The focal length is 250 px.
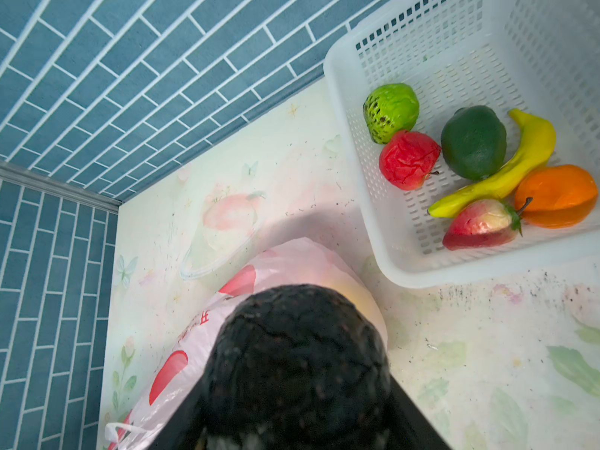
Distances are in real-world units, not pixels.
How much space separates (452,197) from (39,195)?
96.9 centimetres

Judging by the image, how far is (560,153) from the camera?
319 mm

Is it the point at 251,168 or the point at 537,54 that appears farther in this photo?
the point at 251,168

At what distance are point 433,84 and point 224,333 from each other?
1.552ft

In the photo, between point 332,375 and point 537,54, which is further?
point 537,54

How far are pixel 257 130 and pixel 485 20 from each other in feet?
1.394

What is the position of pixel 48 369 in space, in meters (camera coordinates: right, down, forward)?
(-0.619, 0.331, 0.581)

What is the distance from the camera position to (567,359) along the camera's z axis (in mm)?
273

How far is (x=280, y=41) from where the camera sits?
0.489 metres

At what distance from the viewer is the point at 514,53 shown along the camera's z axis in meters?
0.367

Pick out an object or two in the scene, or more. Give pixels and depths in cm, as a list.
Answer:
- white perforated basket [443, 86]: 40.6 cm
- dark bumpy avocado [296, 351]: 6.5 cm
- green bumpy fruit [391, 111]: 35.9 cm

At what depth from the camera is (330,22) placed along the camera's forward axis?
47.2 cm

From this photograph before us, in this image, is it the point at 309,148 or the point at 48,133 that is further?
the point at 48,133

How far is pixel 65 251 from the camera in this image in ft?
2.225

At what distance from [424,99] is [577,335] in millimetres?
337

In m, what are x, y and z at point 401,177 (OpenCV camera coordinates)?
(0.135, -0.058, 0.348)

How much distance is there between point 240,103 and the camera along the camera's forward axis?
59.1 centimetres

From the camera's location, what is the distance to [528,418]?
273mm
